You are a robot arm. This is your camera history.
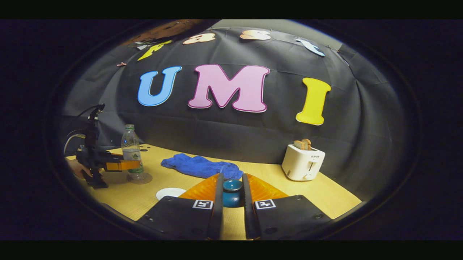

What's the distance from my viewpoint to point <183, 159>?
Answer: Roughly 0.462m from the viewpoint.
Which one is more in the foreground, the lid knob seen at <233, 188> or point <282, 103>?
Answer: The lid knob seen at <233, 188> is closer to the camera.
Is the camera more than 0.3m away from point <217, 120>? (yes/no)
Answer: yes
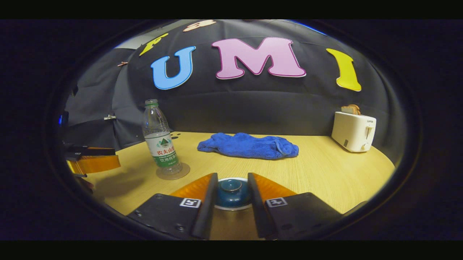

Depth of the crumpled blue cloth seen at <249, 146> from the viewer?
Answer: Approximately 0.359m.
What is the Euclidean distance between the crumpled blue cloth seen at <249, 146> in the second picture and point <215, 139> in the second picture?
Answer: About 0.138m apart.
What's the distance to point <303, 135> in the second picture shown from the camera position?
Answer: Roughly 0.460m.
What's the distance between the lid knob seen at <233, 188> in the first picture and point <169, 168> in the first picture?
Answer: It's about 0.408m.
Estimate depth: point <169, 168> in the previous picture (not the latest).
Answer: It's roughly 0.403m from the lens.
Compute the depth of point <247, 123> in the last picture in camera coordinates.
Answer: About 0.517m.
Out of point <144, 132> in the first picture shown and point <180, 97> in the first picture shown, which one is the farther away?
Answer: The farther one is point <144, 132> in the first picture shown.
